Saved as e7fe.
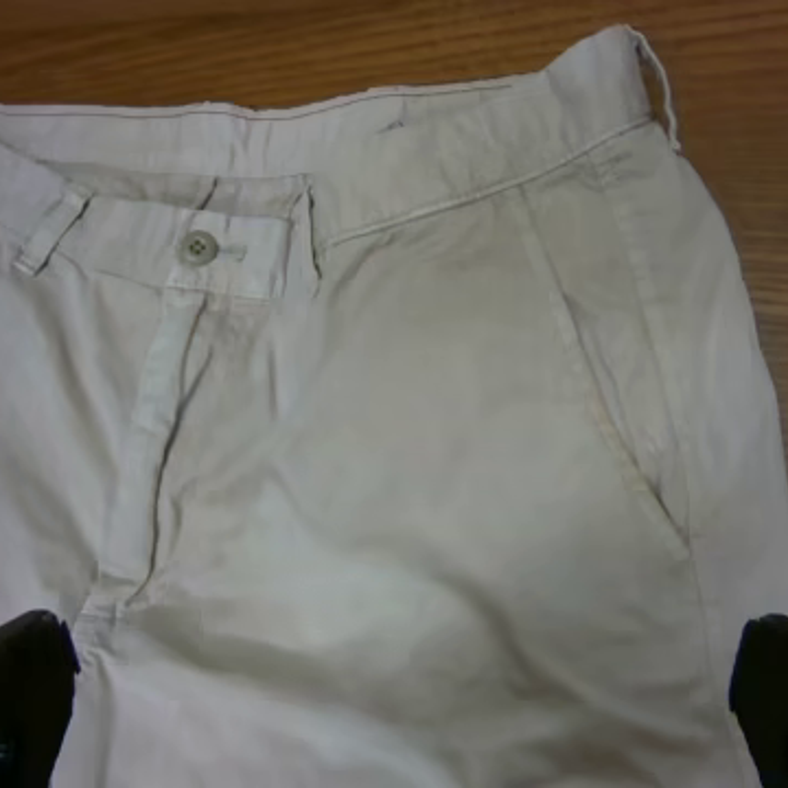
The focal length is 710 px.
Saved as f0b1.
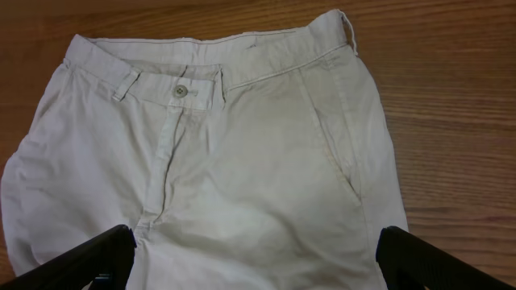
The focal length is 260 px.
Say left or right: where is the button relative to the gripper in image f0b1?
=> Left.
